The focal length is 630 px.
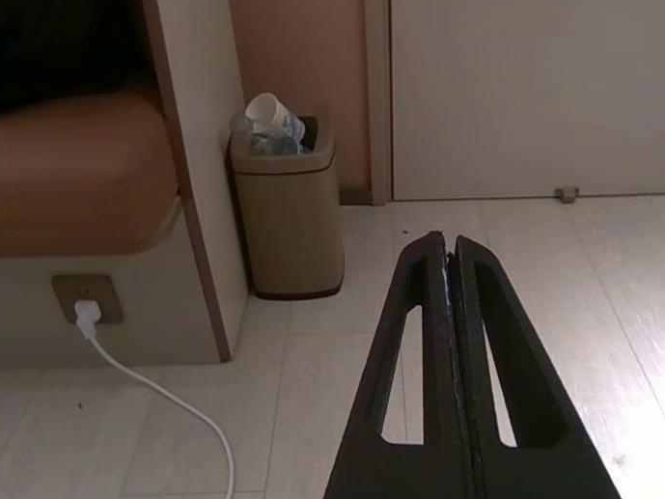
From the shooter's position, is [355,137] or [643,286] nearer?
[643,286]

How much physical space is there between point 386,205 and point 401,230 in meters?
0.098

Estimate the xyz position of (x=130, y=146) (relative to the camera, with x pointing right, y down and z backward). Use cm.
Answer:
(-23.0, -11.9, -75.6)

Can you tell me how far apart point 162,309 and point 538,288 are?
2.197 ft

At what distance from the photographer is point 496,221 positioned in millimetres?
1335

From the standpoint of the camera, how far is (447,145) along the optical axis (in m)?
1.338

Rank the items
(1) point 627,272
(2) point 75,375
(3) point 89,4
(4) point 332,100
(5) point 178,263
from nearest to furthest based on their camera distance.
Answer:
(3) point 89,4, (5) point 178,263, (2) point 75,375, (1) point 627,272, (4) point 332,100

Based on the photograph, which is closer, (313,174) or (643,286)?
(313,174)

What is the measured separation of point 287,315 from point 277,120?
0.342 meters

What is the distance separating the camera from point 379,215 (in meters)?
1.382

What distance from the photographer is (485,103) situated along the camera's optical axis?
4.208 ft

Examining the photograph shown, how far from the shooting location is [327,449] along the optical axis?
0.900 metres

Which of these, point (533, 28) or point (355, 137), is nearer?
point (533, 28)

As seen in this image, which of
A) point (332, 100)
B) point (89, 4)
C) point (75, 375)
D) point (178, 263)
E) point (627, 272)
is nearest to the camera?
point (89, 4)

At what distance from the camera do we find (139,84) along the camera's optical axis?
0.861m

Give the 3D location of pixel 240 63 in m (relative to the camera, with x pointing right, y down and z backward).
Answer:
(-0.173, -0.359, -1.253)

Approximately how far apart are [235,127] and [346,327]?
0.385 meters

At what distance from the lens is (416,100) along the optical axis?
128.9 centimetres

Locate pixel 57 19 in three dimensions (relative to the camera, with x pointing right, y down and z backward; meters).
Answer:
(-0.298, -0.250, -0.726)

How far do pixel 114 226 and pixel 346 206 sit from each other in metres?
0.721

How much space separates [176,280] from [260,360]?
20.2 centimetres

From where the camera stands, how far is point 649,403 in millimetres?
910

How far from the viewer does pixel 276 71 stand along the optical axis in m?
1.261
